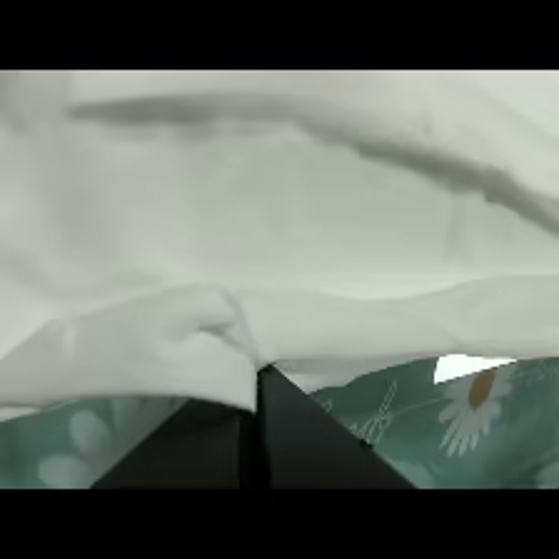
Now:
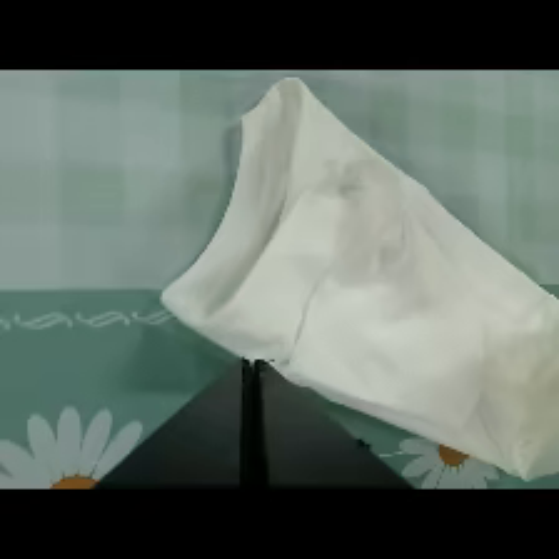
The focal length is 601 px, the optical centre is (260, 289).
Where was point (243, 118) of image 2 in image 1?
out of view
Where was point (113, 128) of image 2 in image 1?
out of view
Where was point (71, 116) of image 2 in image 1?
out of view
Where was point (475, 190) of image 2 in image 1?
out of view
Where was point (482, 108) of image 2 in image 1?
out of view
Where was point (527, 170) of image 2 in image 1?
out of view
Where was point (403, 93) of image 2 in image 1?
out of view
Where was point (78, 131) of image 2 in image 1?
out of view
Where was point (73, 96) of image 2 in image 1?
out of view
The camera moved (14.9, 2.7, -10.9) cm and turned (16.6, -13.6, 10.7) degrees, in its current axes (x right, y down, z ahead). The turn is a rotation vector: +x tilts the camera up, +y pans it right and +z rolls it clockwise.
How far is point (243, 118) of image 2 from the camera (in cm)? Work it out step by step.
Match in image 1: out of view, so can't triangulate
Depth by eye: about 40.8 cm
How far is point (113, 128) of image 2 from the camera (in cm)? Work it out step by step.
Match in image 1: out of view, so can't triangulate
Depth by eye: about 36.5 cm
